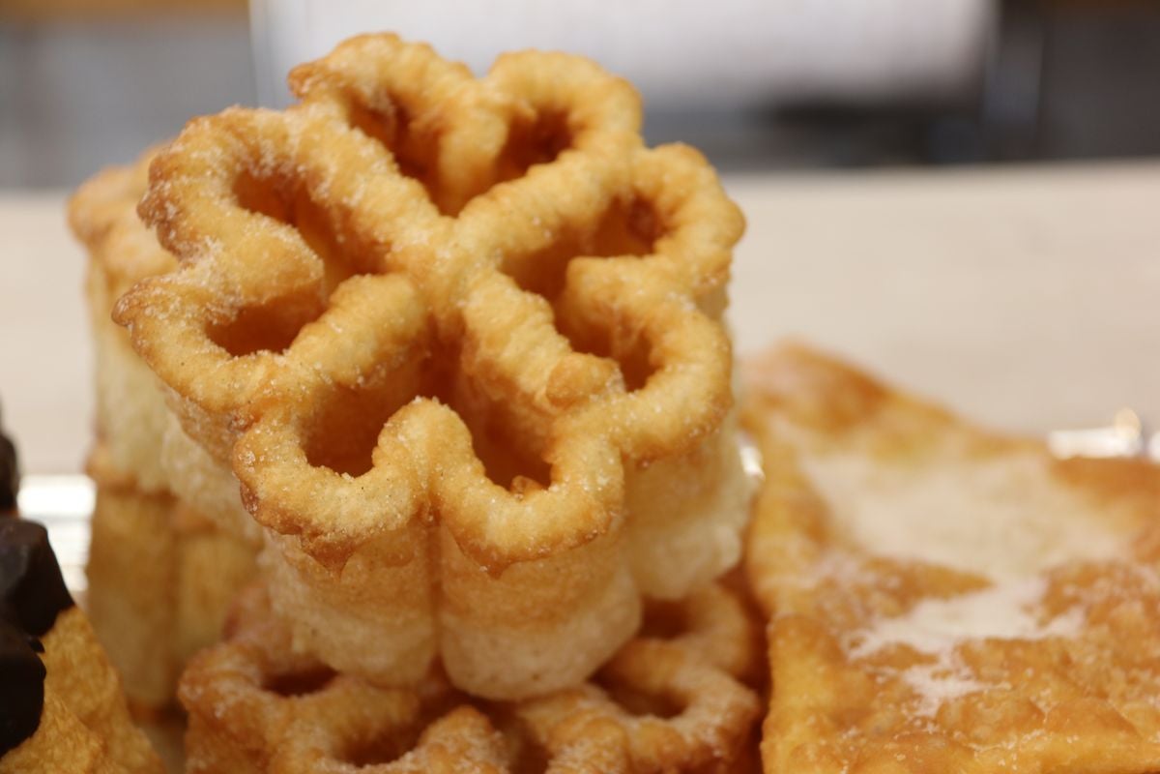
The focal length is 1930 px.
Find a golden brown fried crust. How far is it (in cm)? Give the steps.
Pixel: (453, 355)
Opposite edges: (301, 68), (611, 647)
Size in the image = √((611 − 301)² + (647 − 68)²) = 657 px
Actual size ≈ 7.8 cm
Depth = focal length × actual size / size in the image = 1930 × 7.8 / 657 = 22.9 cm
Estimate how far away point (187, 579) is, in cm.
27.9
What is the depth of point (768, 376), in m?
0.323
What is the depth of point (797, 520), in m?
0.273
